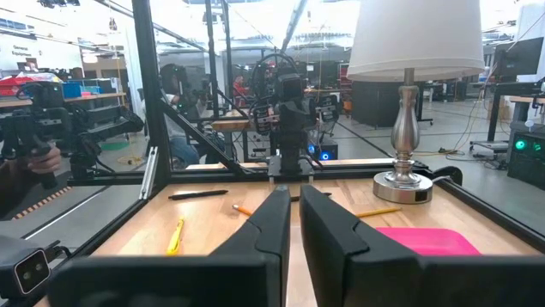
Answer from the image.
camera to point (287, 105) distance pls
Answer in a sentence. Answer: Relative to the camera, point (287, 105) sits at a depth of 58.3 centimeters.
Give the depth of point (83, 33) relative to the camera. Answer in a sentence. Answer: The depth of point (83, 33) is 441.8 centimeters.
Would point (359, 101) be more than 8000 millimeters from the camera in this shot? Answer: No
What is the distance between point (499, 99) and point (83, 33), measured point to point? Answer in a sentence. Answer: As the crow flies, point (499, 99) to point (83, 33) is 618.1 centimeters.
